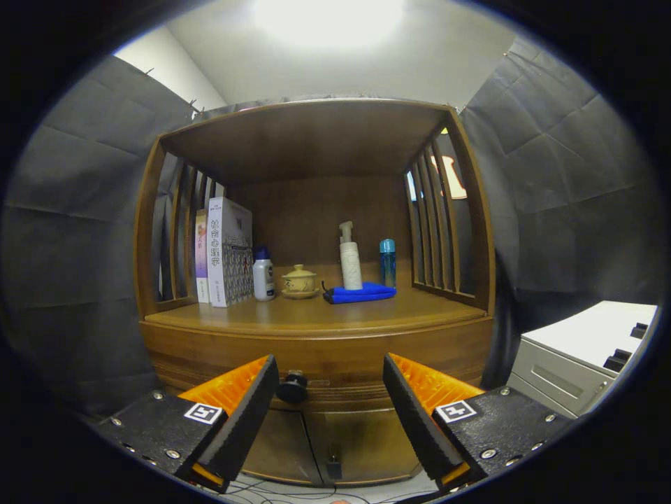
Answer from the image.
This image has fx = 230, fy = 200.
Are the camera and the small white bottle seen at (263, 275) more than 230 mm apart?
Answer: yes
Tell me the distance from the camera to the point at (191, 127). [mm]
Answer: The camera depth at the point at (191, 127) is 354 mm.
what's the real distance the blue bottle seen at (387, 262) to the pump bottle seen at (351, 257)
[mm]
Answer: The real-world distance between the blue bottle seen at (387, 262) and the pump bottle seen at (351, 257) is approximately 99 mm.
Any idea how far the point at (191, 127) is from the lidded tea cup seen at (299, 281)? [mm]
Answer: Measured point to point, the point at (191, 127) and the lidded tea cup seen at (299, 281) are 500 mm apart.
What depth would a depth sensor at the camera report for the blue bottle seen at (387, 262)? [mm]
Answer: From the lens, the blue bottle seen at (387, 262) is about 576 mm away.
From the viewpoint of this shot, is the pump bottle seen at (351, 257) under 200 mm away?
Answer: no
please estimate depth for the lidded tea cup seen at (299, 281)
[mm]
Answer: Looking through the camera, the lidded tea cup seen at (299, 281) is about 551 mm away.
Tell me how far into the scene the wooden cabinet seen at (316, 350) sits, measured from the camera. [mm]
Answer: The wooden cabinet seen at (316, 350) is at a depth of 266 mm.
